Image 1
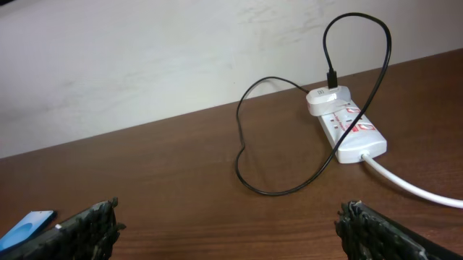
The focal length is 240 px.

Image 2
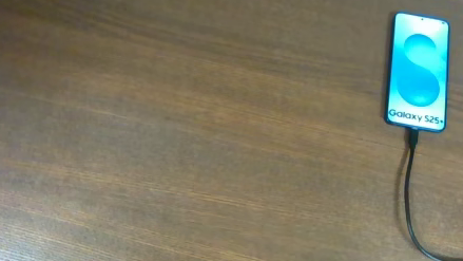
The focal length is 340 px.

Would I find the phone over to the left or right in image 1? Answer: left
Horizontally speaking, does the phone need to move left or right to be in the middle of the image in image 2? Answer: left
